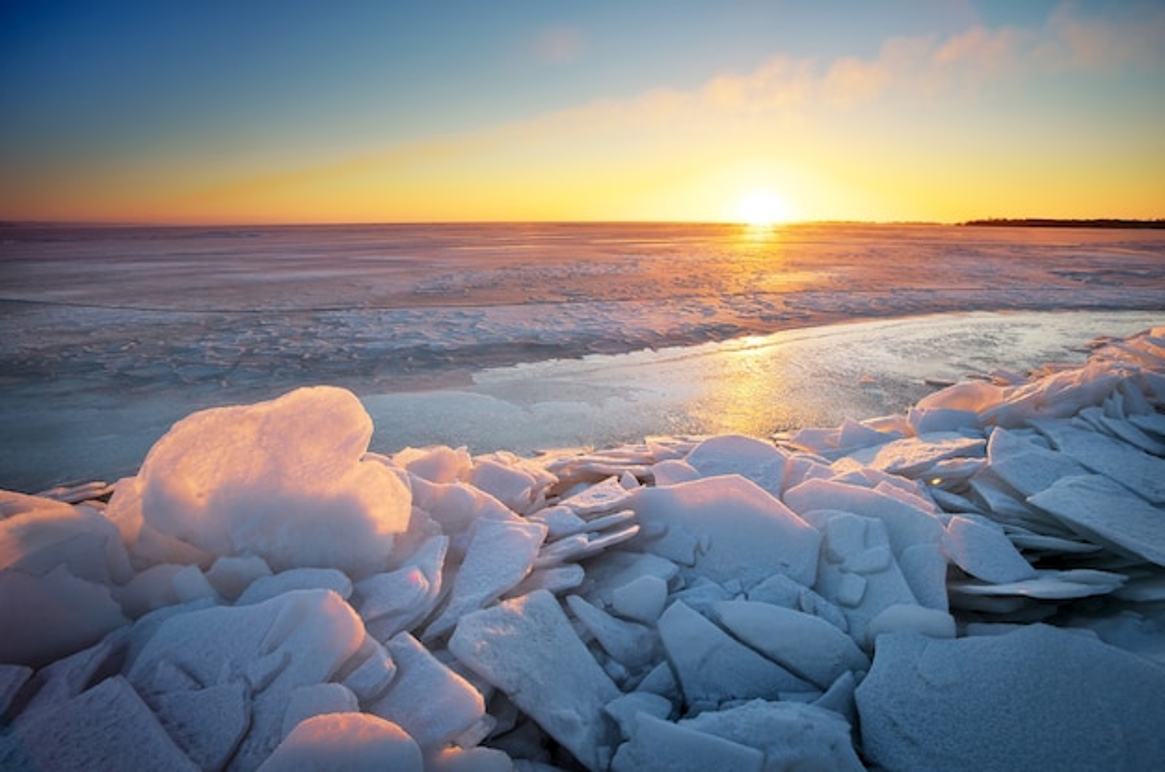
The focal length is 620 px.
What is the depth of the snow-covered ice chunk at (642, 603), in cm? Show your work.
Opposite edges: (609, 600), (667, 600)
Physical size ≈ 16.4 cm
Apparent size = 667 - 609 = 58 px
Distance = focal length * physical size / apparent size = 620 * 16.4 / 58 = 175.3 cm
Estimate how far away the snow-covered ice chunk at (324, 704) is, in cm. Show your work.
Opposite edges: (281, 725), (357, 699)
Physical size ≈ 16.8 cm
Apparent size = sqrt((357 - 281)^2 + (725 - 699)^2) = 80 px
Distance = focal length * physical size / apparent size = 620 * 16.8 / 80 = 130.2 cm
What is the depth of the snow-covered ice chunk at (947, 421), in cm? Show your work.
Opposite edges: (907, 420), (978, 420)
Physical size ≈ 36.5 cm
Apparent size = 978 - 907 = 71 px
Distance = focal length * physical size / apparent size = 620 * 36.5 / 71 = 318.7 cm
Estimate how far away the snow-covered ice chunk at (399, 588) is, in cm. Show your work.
Opposite edges: (351, 601), (449, 541)
Physical size ≈ 30.9 cm
Apparent size = sqrt((449 - 351)^2 + (601 - 541)^2) = 115 px
Distance = focal length * physical size / apparent size = 620 * 30.9 / 115 = 166.6 cm
